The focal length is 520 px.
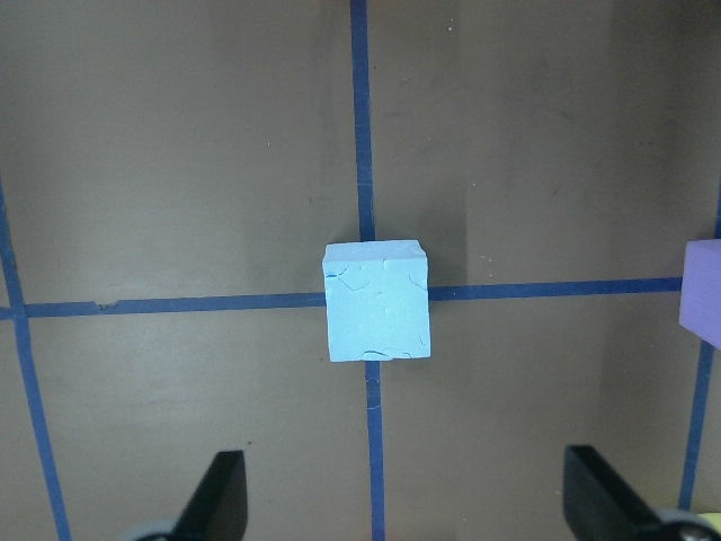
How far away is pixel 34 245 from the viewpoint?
350mm

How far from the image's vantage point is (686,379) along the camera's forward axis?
1.236ft

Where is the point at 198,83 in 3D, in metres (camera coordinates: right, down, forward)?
(-0.102, -0.116, 0.325)

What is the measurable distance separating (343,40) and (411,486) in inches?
12.52

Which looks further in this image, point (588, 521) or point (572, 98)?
point (572, 98)

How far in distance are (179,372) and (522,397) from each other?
0.247 metres

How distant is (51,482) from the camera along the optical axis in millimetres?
395

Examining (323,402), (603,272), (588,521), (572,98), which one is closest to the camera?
(588,521)

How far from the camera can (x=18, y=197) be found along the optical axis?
0.342 m

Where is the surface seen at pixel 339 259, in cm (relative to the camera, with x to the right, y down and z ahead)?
(-1.3, -0.6, 30.1)

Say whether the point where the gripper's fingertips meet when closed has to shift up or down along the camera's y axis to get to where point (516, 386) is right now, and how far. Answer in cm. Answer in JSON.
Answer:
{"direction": "down", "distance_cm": 2.6}

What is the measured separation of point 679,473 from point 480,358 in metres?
0.184

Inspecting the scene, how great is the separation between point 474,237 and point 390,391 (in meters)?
0.126

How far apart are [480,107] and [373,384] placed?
0.202 m

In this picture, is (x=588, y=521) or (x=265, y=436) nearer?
(x=588, y=521)

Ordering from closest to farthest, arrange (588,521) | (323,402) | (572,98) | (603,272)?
(588,521)
(572,98)
(603,272)
(323,402)

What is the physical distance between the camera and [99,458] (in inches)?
15.36

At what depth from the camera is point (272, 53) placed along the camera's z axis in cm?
32.1

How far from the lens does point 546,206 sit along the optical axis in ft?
1.132

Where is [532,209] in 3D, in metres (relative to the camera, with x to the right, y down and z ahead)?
(0.112, -0.041, 0.346)

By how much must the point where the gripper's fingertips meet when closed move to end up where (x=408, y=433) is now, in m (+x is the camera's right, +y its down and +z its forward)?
(0.022, 0.063, 0.227)

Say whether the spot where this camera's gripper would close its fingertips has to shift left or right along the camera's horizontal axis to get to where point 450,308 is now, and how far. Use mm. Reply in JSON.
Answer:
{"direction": "right", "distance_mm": 49}

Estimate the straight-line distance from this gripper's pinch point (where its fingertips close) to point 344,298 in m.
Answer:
0.146

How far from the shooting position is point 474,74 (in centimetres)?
32.5

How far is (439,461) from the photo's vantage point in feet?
1.288

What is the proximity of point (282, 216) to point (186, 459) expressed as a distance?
0.198 meters

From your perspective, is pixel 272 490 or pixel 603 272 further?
pixel 272 490
